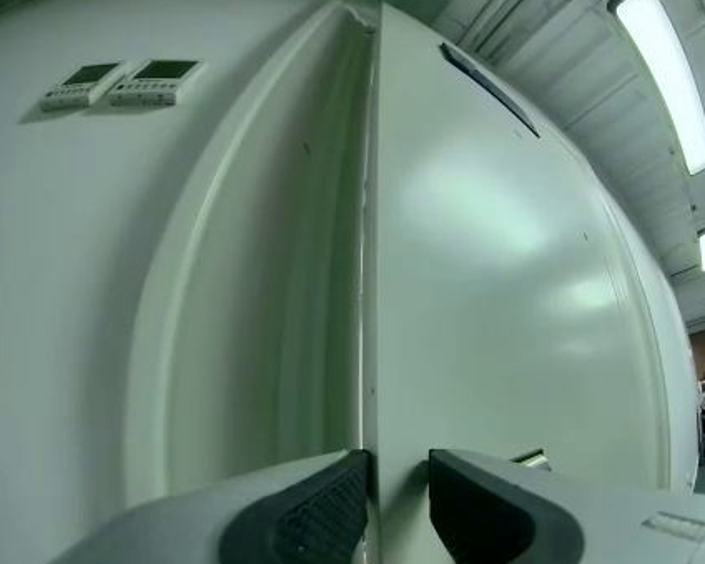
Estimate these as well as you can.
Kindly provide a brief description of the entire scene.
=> The photograph shows a wide-angle, distorted indoor view dominated by pale surfaces, with a large, glossy door panel standing ajar beside a recessed frame. Two small devices with dark screens are mounted on the wall at the upper left, and bright elongated lights hang from the ceiling at the upper right. The dark tips of a gripper are visible at the bottom.
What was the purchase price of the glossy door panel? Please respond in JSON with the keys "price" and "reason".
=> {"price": null, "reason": "The price cannot be determined from the photograph."}
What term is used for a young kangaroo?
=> A joey.
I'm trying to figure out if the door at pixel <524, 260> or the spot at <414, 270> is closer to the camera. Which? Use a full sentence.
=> Checking the door at pixel <524, 260> against the spot at <414, 270>, the one with less depth is the spot at <414, 270>.
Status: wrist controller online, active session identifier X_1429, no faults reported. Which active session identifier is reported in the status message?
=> The reported active session identifier is X_1429.
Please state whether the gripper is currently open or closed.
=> The gripper is partly open, with a gap between its two fingers.
